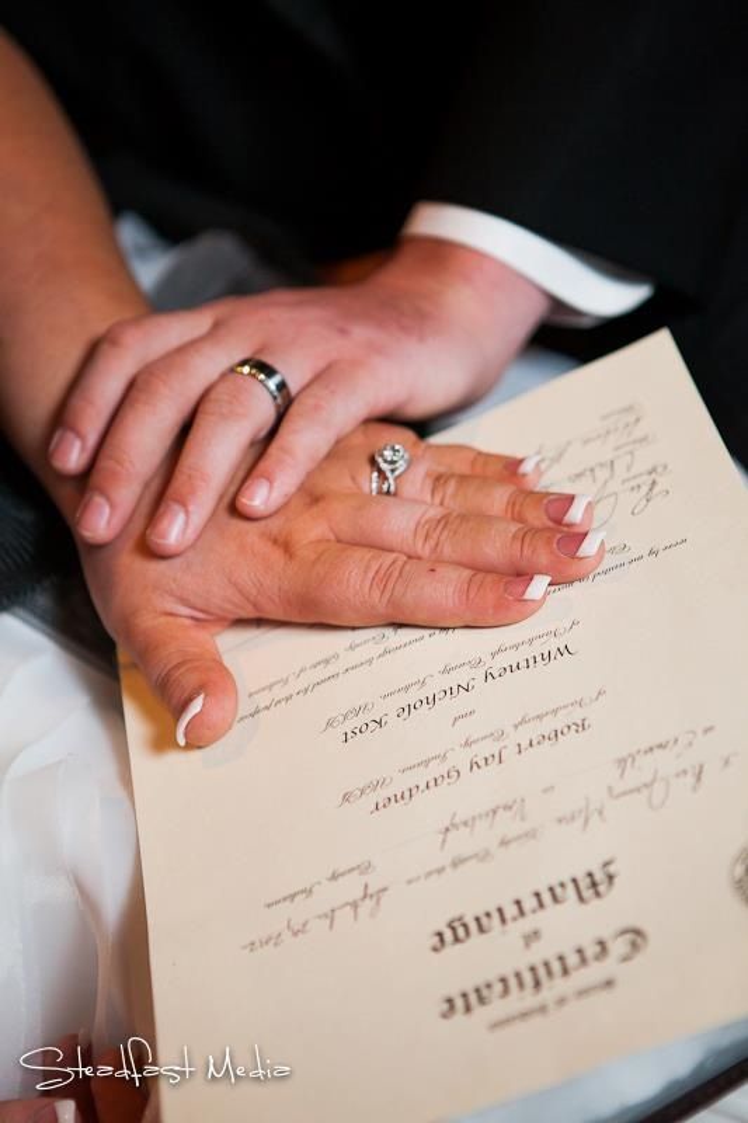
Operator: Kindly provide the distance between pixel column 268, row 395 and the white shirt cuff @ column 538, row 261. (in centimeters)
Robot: 11.6 centimeters.
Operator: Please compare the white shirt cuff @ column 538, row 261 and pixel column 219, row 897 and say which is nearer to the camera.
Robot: Pixel column 219, row 897.
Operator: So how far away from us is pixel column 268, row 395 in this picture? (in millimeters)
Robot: 444 millimeters.
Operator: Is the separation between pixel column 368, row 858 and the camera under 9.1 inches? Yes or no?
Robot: No.
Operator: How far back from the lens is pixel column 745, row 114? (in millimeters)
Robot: 487 millimeters.
